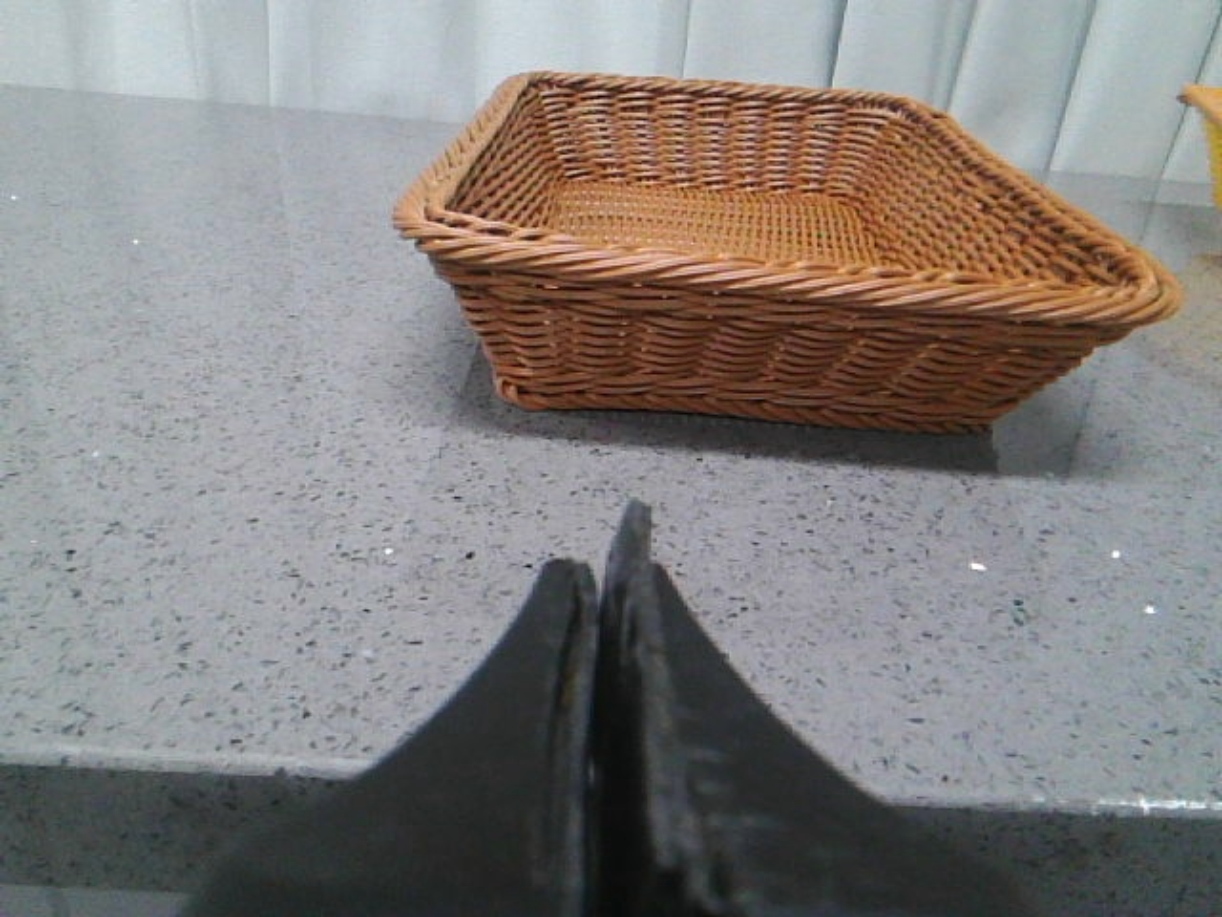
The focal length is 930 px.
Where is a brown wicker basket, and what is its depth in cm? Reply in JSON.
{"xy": [764, 337], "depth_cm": 28.3}
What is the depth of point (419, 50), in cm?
71.6
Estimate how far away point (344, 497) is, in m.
0.264
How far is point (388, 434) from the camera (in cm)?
29.7
